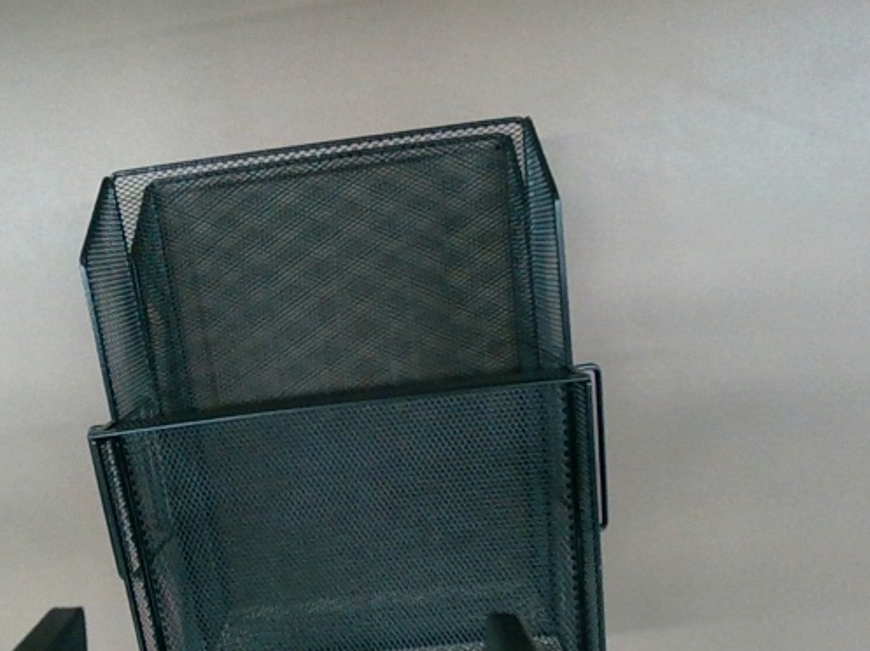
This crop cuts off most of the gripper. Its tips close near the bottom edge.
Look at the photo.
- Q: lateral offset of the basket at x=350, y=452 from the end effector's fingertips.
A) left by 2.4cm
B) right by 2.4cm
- B) right by 2.4cm
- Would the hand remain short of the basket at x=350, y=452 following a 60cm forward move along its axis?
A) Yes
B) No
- B) No
